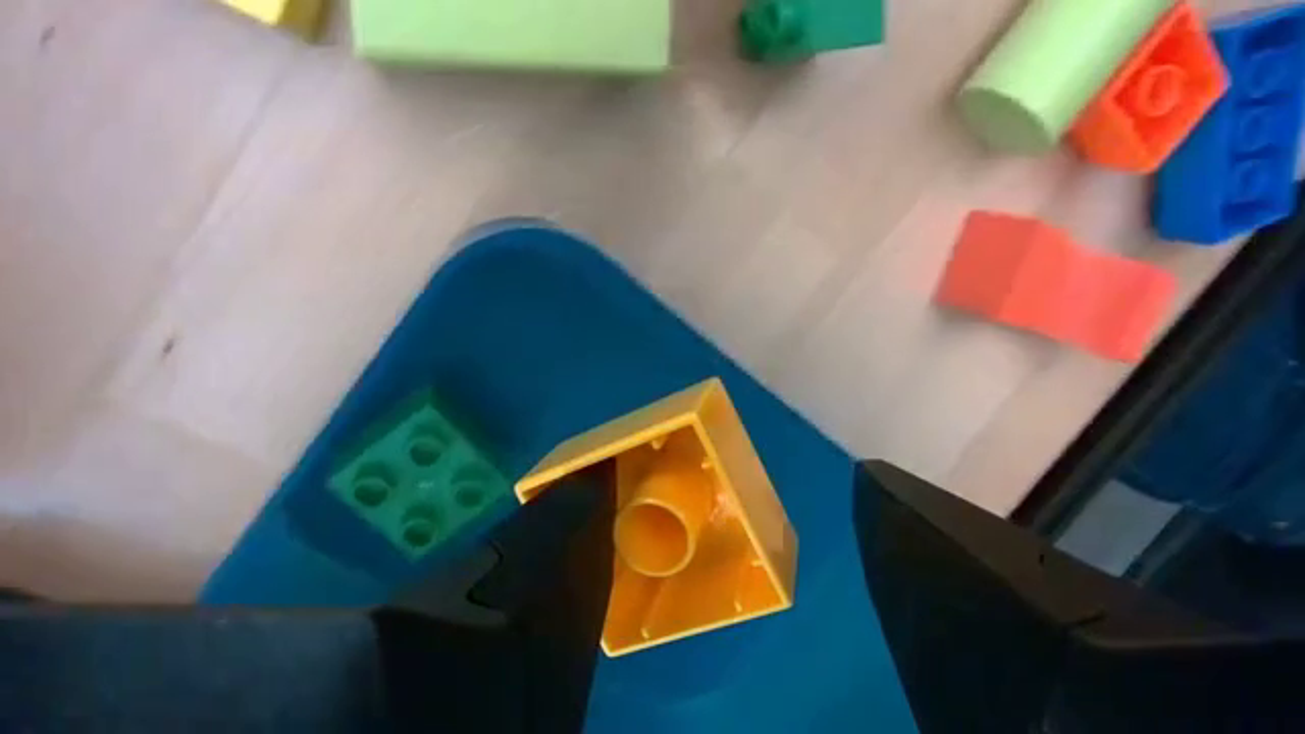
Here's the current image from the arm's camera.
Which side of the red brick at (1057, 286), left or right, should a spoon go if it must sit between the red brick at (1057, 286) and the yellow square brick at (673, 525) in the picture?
Left
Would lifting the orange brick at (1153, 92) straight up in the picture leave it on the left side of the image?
No
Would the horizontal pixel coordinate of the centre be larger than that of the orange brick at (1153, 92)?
No
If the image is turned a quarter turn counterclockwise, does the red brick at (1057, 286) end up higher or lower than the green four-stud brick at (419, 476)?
Higher
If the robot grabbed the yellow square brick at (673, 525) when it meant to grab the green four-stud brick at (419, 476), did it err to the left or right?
Right
